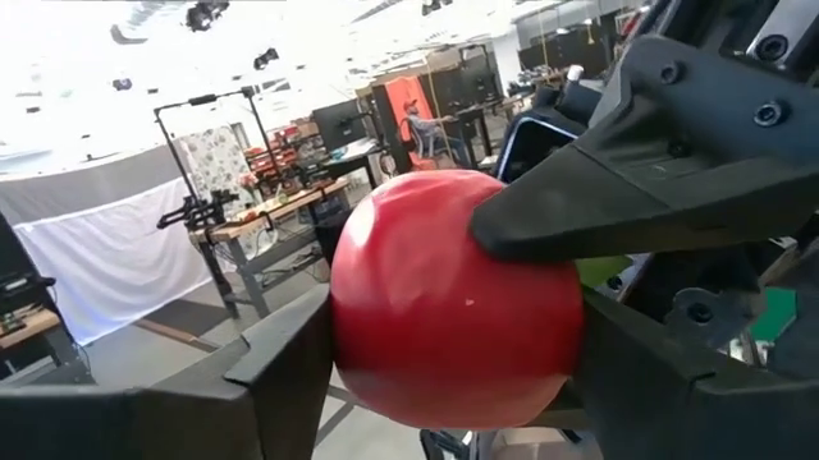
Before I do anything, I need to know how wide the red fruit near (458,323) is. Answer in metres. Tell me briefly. A grasp on the red fruit near (458,323) requires a jaw opening of about 0.054 m.
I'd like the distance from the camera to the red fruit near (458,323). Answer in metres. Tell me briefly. The estimated depth of the red fruit near (458,323) from the camera is 0.081 m.
